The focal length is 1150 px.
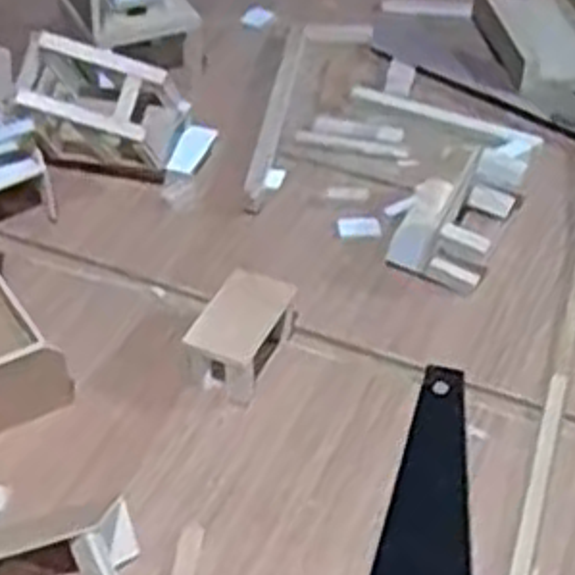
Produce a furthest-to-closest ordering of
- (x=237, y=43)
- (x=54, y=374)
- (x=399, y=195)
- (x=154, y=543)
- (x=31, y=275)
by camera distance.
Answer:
1. (x=237, y=43)
2. (x=399, y=195)
3. (x=31, y=275)
4. (x=54, y=374)
5. (x=154, y=543)

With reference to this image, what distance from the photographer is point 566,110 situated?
1.260 metres

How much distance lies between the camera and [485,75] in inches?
51.52

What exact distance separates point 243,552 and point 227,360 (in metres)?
0.165

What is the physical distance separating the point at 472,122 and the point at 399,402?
1.360 ft

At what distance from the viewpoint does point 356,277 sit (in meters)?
1.074

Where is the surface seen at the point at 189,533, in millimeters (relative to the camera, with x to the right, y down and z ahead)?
(-73, 183, 847)

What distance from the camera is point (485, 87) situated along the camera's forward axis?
51.09 inches

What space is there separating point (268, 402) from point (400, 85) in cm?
49.7

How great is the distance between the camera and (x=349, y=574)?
82.9 centimetres

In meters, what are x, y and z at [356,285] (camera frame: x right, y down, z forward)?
(0.063, -0.001, 1.066)

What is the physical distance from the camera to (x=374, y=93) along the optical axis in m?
1.298

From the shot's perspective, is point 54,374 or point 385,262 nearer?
point 54,374

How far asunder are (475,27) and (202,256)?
0.499 meters

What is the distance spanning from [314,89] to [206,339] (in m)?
0.463

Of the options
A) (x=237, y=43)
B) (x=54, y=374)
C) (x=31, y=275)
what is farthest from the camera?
(x=237, y=43)

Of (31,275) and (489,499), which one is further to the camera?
(31,275)

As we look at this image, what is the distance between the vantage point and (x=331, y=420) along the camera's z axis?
0.947 meters

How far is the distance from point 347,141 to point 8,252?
1.268 ft

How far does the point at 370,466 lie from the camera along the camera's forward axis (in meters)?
0.911

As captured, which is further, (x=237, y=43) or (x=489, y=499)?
(x=237, y=43)

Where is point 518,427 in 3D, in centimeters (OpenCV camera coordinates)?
(18.7, 11.5, 94.5)

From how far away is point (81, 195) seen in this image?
1.146 meters
